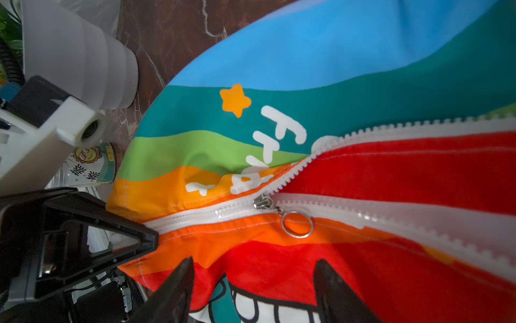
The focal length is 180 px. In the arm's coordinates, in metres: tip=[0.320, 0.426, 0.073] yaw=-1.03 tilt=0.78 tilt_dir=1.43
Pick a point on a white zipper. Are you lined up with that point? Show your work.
White zipper: at (239, 207)
Going straight down, the gripper lands at: (287, 237)
Gap right in the image ~ -0.038 m
Gap up in the image ~ 0.016 m
Image right, in the arm's axes = (cos(yaw), sin(yaw)) = (cos(-1.03), sin(-1.03)) = (0.515, -0.857)
Image up, in the arm's axes = (-sin(yaw), cos(yaw)) = (0.857, 0.515)
Move = gap right * image right + gap up * image up = -0.038 * (0.515, -0.857) + 0.016 * (0.857, 0.515) = (-0.006, 0.041) m
Target = tip + move = (0.320, 0.426) + (-0.006, 0.041) = (0.314, 0.467) m
Distance to move = sqrt((-0.006)**2 + 0.041**2) = 0.041 m
Lined up (within 0.02 m)? 0.041 >= 0.02, so no
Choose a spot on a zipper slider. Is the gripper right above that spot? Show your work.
Zipper slider: at (264, 202)
Going straight down, the gripper lands at: (287, 237)
Gap right in the image ~ -0.017 m
Gap up in the image ~ 0.022 m
Image right, in the arm's axes = (cos(yaw), sin(yaw)) = (cos(-1.03), sin(-1.03)) = (0.515, -0.857)
Image up, in the arm's axes = (-sin(yaw), cos(yaw)) = (0.857, 0.515)
Move = gap right * image right + gap up * image up = -0.017 * (0.515, -0.857) + 0.022 * (0.857, 0.515) = (0.010, 0.026) m
Target = tip + move = (0.320, 0.426) + (0.010, 0.026) = (0.330, 0.452) m
Distance to move = sqrt(0.010**2 + 0.026**2) = 0.028 m
Lined up (within 0.02 m)? 0.028 >= 0.02, so no
